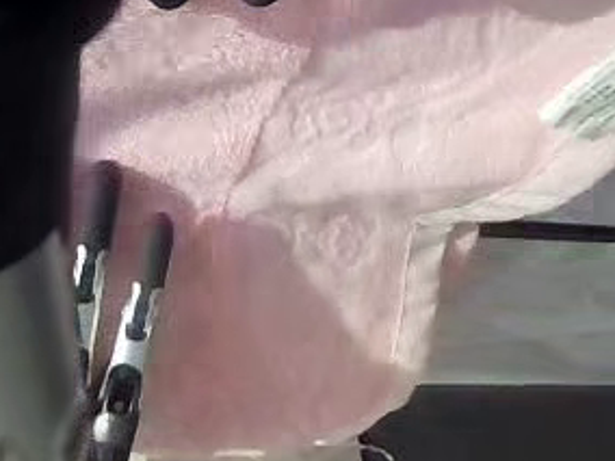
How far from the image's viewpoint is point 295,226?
0.276m

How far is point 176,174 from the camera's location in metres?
0.250

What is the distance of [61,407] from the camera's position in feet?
0.275

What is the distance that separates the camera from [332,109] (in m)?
0.244

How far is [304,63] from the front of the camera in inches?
9.07

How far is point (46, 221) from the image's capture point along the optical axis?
2.86 inches

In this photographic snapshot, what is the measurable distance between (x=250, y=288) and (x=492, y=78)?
0.421ft

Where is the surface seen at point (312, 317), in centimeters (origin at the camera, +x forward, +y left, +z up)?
(29.9, -0.1, -3.7)

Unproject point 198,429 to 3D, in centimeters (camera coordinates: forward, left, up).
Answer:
(30.1, 5.0, -8.8)

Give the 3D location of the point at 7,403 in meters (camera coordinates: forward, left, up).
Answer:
(0.077, 0.036, -0.021)

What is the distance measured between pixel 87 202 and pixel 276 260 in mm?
86

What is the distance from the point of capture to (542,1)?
0.208 metres

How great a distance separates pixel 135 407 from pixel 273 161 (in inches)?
4.01

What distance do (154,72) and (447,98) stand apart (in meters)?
0.105

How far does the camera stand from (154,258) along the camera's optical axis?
0.831ft

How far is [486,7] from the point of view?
0.708 feet

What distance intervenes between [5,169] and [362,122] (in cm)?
19.8

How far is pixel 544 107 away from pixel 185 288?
0.505 ft
